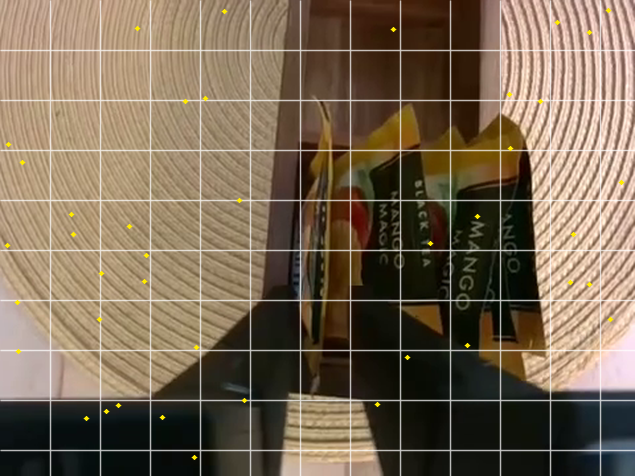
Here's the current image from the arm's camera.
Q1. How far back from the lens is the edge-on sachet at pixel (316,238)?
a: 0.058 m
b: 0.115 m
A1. b

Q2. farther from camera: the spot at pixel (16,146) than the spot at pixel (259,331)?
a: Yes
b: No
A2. a

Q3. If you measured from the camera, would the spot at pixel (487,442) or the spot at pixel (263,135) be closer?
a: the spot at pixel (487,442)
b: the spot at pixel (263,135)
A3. a

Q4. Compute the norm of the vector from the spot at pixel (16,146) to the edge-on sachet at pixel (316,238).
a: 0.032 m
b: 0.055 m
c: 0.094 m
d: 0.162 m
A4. d

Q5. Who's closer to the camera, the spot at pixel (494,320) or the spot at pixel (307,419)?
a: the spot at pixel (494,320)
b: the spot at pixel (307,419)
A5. a

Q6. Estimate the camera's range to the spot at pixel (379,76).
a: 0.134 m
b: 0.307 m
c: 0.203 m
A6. c

